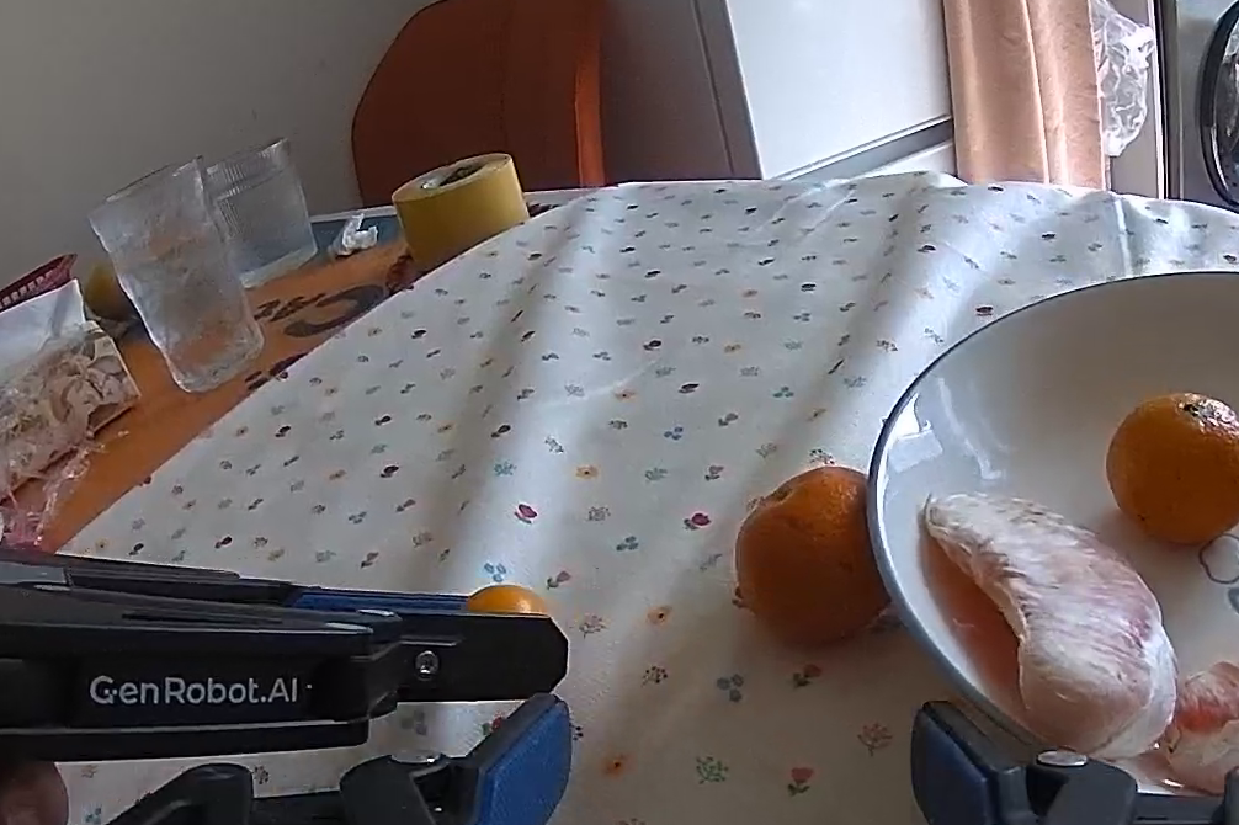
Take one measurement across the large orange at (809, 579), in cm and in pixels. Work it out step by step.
Physical span ≈ 3.9 cm
Endpoints: (792, 480), (821, 643)
Apparent span = sqrt((821 - 792)^2 + (643 - 480)^2) = 166 px
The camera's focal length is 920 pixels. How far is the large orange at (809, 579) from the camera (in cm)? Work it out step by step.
Depth = focal length * physical span / apparent span = 920 * 3.9 / 166 = 21.6 cm
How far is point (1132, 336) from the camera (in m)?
0.257
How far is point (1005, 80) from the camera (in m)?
1.091
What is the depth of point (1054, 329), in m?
0.258
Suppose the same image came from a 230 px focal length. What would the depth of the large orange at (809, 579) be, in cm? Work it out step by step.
Depth = focal length * physical span / apparent span = 230 * 3.9 / 166 = 5.4 cm
